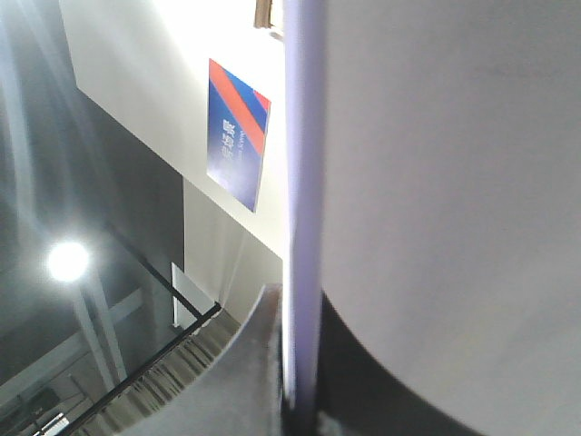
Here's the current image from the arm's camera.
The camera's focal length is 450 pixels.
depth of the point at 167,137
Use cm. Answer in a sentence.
The point at 167,137 lies at roughly 200.8 cm from the camera.
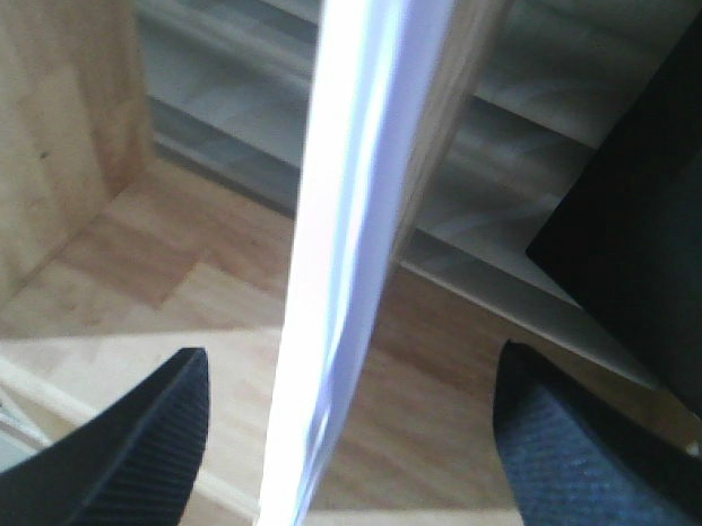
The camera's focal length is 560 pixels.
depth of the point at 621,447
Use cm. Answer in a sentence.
The point at 621,447 lies at roughly 8.2 cm from the camera.
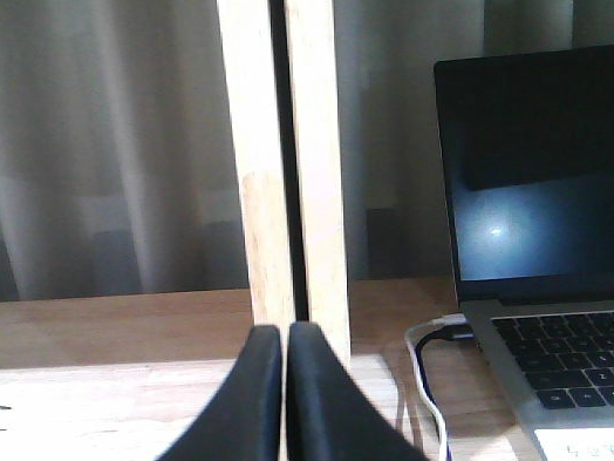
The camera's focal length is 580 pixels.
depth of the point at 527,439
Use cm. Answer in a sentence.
The point at 527,439 lies at roughly 35.3 cm from the camera.
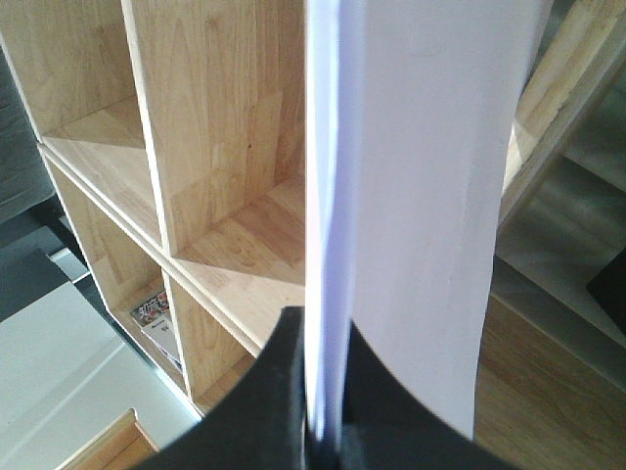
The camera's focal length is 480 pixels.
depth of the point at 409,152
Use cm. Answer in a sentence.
The point at 409,152 lies at roughly 17.1 cm from the camera.
